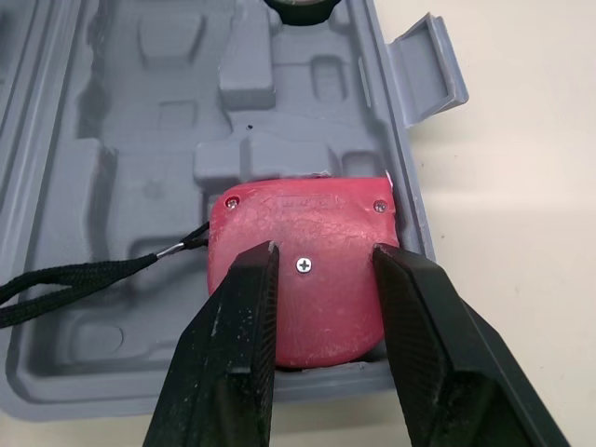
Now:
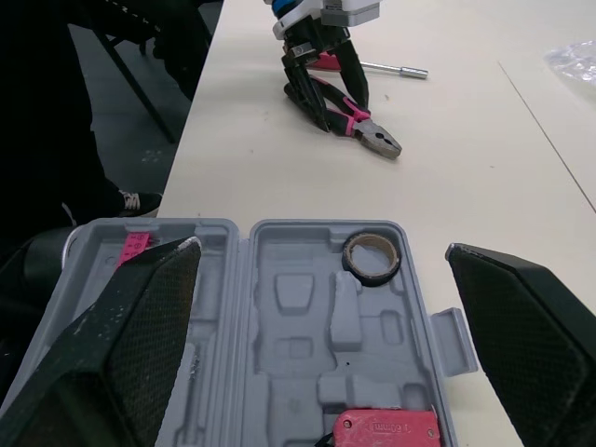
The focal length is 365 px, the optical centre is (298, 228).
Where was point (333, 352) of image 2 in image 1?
[227, 113]
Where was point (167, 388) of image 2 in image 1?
on the gripper
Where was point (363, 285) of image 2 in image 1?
[285, 22]
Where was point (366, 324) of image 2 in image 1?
[286, 74]
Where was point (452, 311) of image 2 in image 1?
[427, 21]
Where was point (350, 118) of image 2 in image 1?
out of view
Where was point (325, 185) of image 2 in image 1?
out of view
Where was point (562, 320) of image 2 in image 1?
on the gripper
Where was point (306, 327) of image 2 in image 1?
[188, 85]
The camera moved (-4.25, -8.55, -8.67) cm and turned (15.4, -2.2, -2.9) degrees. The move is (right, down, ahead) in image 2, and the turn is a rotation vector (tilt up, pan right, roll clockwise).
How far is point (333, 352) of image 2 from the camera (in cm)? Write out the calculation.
Match in image 1: (227, 113)
Lens distortion: small
Without the rotation = (227, 113) rotated by (-15.4, 2.2, 2.9) degrees = (248, 212)
Parallax in y = 212 - 352 = -140 px
Pixels from centre = 212 - 228 = -16 px
Depth = (focal length · move down - pixels from centre · move ahead) / parallax = (365 · (-8.55) - (-16) · (-8.67)) / (-140) = (-3120.75 - 138.72) / (-140) = -3259.47 / (-140) = 23.3 cm
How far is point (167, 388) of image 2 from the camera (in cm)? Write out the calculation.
Match in image 1: it moves with the camera, so can't triangulate
Depth by eye ≈ 7.5 cm
